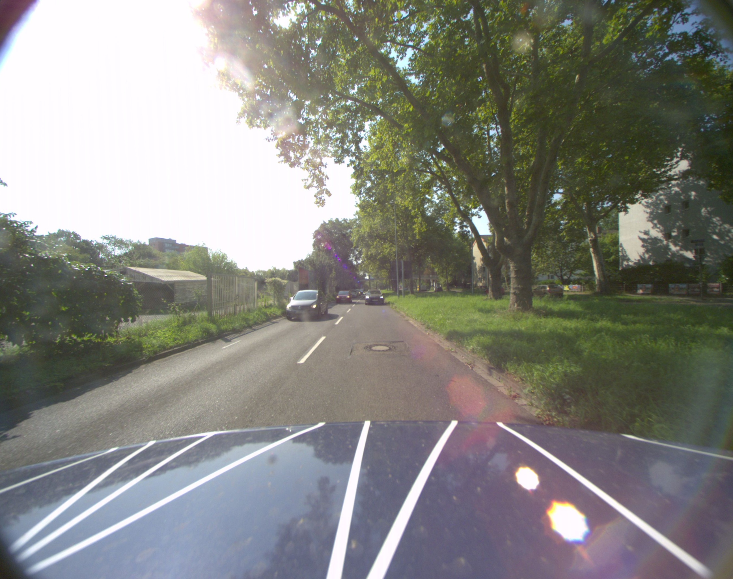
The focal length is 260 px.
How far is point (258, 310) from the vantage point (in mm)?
14691

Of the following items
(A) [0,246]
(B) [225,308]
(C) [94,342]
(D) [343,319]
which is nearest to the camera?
(A) [0,246]

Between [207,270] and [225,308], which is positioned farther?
[207,270]

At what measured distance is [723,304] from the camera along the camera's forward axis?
18239 millimetres

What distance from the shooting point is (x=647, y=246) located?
93.8ft

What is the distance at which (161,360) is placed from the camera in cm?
628

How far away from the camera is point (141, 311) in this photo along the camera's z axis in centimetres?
721

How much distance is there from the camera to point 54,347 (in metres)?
5.23

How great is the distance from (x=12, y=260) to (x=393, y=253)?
130 feet

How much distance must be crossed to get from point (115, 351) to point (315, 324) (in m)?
7.19

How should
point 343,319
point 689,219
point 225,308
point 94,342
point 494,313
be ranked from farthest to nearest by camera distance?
point 689,219 > point 343,319 > point 494,313 > point 225,308 > point 94,342

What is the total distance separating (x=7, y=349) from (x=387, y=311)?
19388 millimetres

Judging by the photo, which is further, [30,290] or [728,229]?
[728,229]

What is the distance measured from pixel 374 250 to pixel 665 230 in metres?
31.8

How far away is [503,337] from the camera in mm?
7288

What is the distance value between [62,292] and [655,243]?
144ft

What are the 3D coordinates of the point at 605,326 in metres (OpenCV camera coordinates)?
(6.90, 1.00, 7.49)

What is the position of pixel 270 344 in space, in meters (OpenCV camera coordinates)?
(-3.05, 1.64, 8.07)

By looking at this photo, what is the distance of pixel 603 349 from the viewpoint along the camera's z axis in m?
5.27

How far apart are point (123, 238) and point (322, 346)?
104 m

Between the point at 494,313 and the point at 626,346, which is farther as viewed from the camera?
the point at 494,313

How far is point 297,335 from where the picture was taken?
9623 mm

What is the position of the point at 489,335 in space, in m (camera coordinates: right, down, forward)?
(3.56, 1.26, 7.53)
